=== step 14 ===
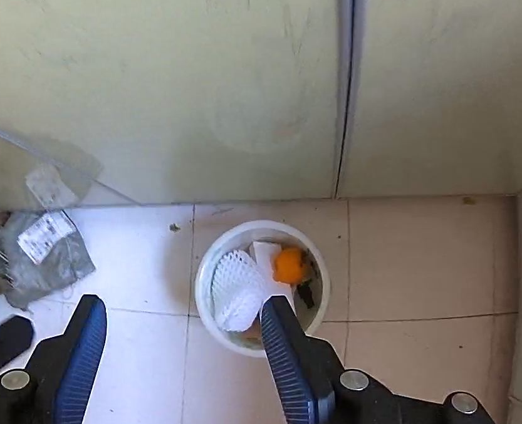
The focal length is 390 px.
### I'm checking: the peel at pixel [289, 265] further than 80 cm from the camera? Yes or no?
No

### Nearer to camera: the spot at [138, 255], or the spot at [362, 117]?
The spot at [362, 117]

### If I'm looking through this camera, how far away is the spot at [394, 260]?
60.4 cm

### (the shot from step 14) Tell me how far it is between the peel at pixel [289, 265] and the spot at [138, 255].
32.5 cm

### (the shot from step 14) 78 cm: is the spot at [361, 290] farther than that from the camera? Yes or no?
No

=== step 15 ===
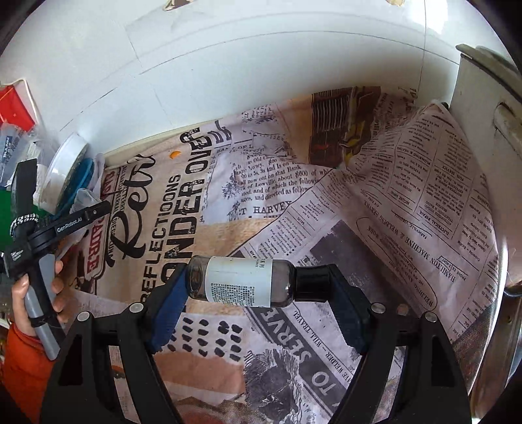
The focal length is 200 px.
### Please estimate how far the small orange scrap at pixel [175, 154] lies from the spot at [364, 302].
35.9 cm

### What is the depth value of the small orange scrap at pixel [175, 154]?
33.5 cm

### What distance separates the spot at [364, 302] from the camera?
7.2 cm

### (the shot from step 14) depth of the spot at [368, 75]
20.0 cm

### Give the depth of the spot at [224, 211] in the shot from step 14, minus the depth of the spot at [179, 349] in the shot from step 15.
51.7 cm

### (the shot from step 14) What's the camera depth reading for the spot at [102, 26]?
14.8 cm

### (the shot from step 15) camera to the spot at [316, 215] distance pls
21.5 cm

